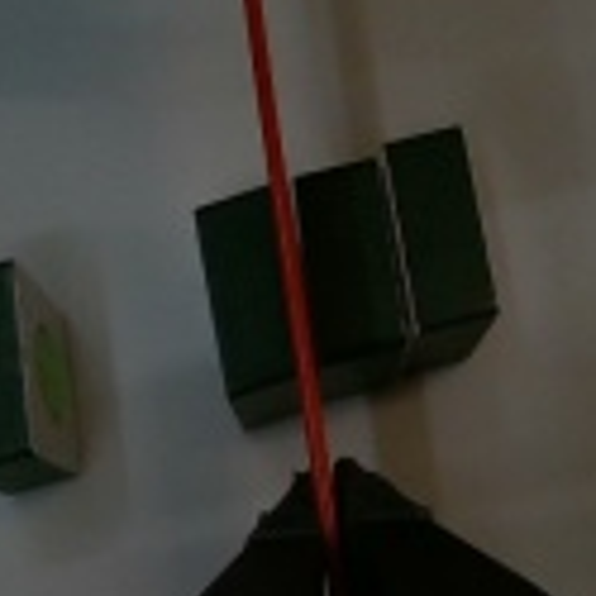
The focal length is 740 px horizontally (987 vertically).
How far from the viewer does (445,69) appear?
207 mm

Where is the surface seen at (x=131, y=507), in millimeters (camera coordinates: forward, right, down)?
(185, -42, 40)

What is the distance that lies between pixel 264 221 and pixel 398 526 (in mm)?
66

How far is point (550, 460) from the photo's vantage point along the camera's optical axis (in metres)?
0.179

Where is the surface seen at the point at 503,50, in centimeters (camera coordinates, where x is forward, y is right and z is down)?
(20.7, 5.7, -5.1)

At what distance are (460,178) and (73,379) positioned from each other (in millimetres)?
106

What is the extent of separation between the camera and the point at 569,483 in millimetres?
177

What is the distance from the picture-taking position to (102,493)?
18.7 centimetres

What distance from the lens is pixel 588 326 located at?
186mm

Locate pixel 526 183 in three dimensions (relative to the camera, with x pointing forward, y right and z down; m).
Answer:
(0.197, 0.061, -0.023)

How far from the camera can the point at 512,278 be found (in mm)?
191

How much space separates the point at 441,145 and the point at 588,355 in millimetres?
61

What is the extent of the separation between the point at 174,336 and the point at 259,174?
0.041 metres

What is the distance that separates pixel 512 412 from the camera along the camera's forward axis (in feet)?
0.599

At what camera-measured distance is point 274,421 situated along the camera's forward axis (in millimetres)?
183

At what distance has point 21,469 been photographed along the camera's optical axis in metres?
0.167

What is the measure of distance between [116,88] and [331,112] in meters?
0.061

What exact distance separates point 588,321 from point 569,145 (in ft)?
0.122
